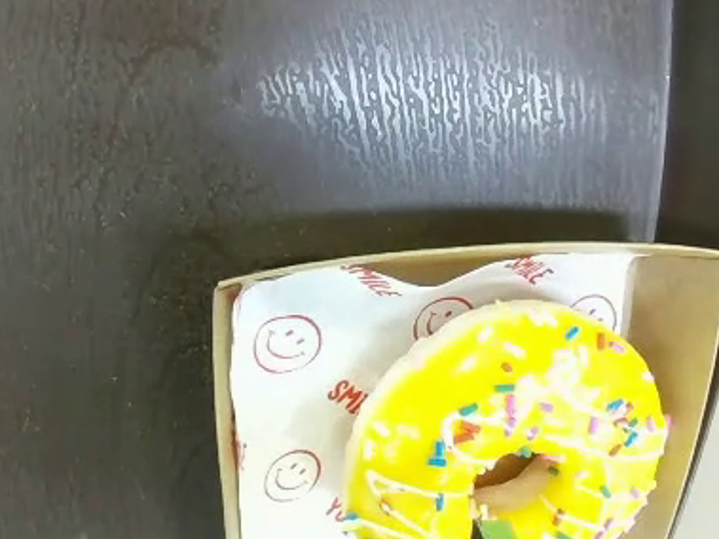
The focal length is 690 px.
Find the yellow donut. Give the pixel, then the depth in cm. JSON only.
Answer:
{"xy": [509, 450], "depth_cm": 16.9}

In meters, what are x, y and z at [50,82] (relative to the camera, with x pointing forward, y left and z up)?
(0.158, 0.077, 0.049)

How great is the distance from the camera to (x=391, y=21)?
166 millimetres

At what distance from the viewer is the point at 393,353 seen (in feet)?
0.548

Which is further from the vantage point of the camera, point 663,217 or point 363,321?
point 663,217

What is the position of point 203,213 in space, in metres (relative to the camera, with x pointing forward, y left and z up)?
(0.174, 0.040, 0.015)

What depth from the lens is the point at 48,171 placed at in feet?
0.542

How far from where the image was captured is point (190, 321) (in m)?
0.183

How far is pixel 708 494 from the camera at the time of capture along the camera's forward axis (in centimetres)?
23.6

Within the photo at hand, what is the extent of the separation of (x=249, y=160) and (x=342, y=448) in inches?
3.04

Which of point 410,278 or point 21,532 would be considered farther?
point 21,532

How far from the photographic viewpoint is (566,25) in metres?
0.172

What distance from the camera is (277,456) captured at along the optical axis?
165mm

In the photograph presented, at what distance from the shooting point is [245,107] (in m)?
0.168

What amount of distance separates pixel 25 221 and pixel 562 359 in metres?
0.143

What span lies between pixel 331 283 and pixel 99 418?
8.6cm

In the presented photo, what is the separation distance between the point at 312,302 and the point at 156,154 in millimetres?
56
